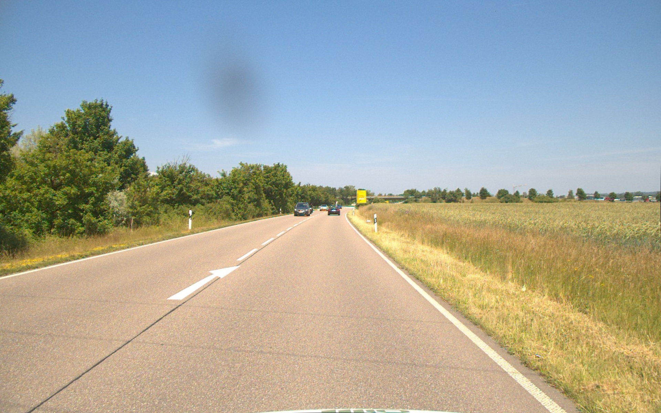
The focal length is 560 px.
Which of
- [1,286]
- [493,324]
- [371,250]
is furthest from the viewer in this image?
[371,250]

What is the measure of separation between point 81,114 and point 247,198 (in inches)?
940

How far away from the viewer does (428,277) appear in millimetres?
11375

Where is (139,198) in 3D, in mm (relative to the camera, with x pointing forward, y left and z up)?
(34702, 12233, 254)

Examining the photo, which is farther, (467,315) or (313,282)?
(313,282)

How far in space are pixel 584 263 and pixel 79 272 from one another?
10184 mm

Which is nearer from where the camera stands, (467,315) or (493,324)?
(493,324)

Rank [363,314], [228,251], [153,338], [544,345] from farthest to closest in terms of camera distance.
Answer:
[228,251], [363,314], [153,338], [544,345]

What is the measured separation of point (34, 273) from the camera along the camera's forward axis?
38.1 feet

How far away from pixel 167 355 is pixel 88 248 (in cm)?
1301

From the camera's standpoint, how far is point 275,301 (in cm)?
874

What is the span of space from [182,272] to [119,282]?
5.90ft

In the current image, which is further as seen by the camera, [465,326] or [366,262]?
[366,262]

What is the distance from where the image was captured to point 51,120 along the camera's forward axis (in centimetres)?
3791

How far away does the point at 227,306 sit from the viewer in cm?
824

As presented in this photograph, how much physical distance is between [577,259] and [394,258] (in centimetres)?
542

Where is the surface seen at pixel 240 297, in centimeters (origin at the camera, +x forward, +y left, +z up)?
(896, 154, -146)

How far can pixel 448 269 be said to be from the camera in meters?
12.9

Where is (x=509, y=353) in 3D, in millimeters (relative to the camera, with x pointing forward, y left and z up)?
(5904, -1844, -1523)

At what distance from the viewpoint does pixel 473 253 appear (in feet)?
53.2

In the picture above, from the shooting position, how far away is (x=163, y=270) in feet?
41.0

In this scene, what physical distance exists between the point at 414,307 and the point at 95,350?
4.60m

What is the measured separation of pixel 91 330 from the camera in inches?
258
